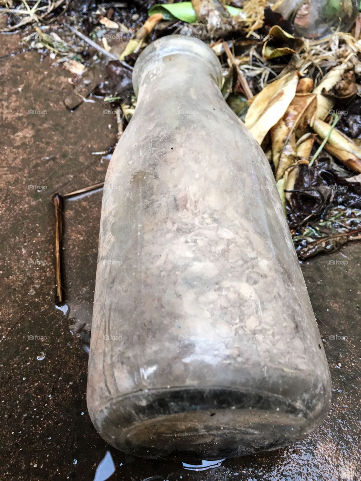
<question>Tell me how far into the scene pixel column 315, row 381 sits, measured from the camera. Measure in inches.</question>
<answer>7.0 in</answer>
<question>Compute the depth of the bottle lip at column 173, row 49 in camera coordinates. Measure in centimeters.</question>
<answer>26.6 cm</answer>
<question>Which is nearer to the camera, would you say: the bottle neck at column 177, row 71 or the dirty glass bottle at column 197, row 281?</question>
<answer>the dirty glass bottle</answer>
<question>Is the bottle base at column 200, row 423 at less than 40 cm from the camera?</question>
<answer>yes</answer>
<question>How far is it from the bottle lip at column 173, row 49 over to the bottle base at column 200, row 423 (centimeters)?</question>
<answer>19.9 cm</answer>
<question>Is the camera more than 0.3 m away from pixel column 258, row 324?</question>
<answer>no</answer>
